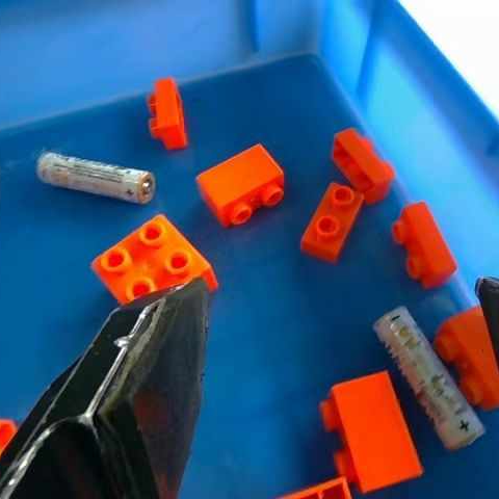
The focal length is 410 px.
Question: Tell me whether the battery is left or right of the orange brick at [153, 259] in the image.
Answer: right

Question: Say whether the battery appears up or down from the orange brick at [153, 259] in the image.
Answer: down

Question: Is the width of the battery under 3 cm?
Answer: yep

